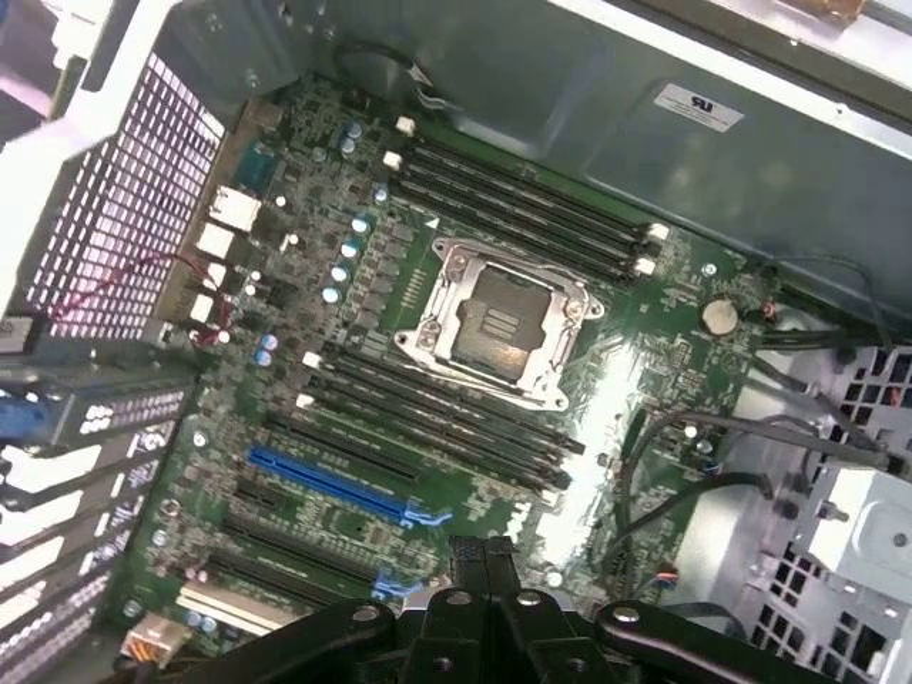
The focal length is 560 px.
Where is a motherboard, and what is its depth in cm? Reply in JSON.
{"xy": [451, 328], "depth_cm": 30.8}
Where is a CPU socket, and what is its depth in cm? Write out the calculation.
Location: (502, 319)
Edges: (429, 296), (572, 348)
Apparent span = √((572 − 429)² + (348 − 296)²) = 152 px
Physical span ≈ 8.5 cm
Distance from the camera = focal length × physical span / apparent span = 560 × 8.5 / 152 = 31.3 cm
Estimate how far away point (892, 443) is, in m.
0.286
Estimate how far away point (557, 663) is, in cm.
8.2
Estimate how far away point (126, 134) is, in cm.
20.4
